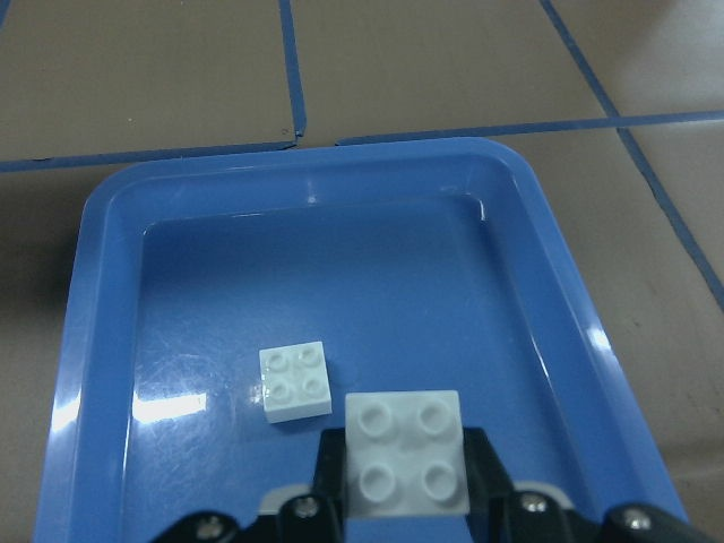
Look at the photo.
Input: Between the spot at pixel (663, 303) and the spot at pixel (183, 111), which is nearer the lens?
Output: Going with the spot at pixel (663, 303).
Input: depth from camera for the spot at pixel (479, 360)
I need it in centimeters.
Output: The spot at pixel (479, 360) sits about 28.8 cm away.
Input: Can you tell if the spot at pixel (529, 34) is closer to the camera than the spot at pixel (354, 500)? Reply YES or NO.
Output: NO
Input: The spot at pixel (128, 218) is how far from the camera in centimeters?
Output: 31.3 cm, roughly.
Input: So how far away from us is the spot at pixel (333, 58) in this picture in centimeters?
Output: Looks like 43.2 cm.
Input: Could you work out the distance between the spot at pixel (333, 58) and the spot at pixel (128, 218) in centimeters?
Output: About 21.9 cm apart.
